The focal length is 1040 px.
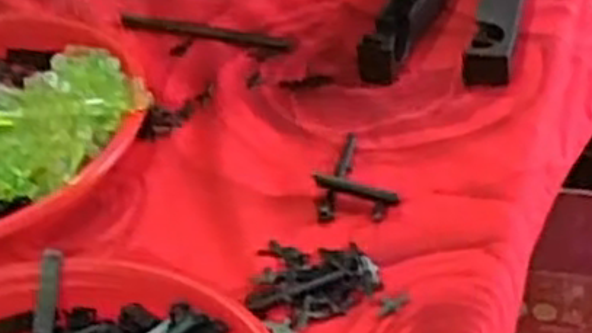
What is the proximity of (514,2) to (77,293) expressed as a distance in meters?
0.419

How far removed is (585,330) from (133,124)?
0.583 m

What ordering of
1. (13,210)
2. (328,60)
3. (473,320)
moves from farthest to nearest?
(328,60) > (13,210) > (473,320)

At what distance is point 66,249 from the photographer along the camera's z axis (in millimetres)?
586

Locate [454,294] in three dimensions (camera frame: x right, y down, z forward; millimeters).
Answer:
(81, 65, 523)

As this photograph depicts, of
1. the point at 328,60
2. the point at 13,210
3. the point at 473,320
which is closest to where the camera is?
the point at 473,320

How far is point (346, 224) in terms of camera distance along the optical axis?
56.8cm

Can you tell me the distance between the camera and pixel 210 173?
612mm

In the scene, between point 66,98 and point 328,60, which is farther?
point 328,60

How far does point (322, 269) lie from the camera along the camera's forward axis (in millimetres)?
541

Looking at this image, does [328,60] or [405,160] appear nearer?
[405,160]

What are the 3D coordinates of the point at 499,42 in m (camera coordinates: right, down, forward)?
(0.135, -0.082, 0.682)

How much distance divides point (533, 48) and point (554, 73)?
0.91 inches

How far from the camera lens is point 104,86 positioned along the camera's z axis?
640 millimetres

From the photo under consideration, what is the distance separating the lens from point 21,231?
568 mm

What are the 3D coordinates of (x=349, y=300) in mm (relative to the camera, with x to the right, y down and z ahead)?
(27, 68, 523)

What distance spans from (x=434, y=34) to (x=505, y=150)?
14.8cm

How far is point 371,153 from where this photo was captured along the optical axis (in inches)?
24.29

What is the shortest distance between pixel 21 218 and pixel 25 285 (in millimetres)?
49

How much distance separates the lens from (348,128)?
0.642m

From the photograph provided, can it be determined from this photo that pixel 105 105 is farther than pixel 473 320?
Yes

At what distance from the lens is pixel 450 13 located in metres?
0.748

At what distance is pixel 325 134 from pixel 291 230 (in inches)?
3.53
